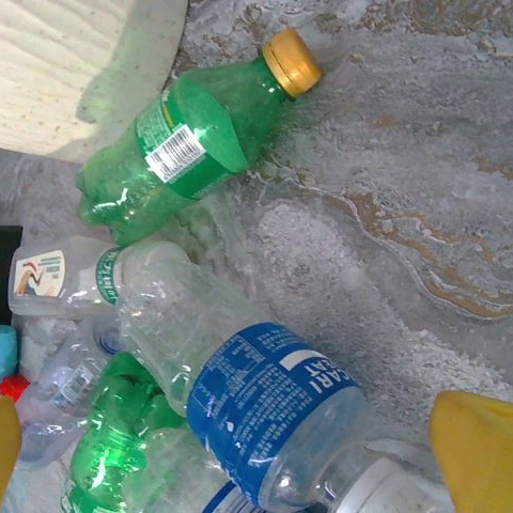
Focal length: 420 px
### Robot, how far forward along the tool axis is the green bottle located at x=187, y=144 from your fingertips?
1. 228 millimeters
2. 146 millimeters
3. 355 millimeters
2

### Do we move right or left to line up with the green bottle located at x=187, y=144?
1. left
2. right
1

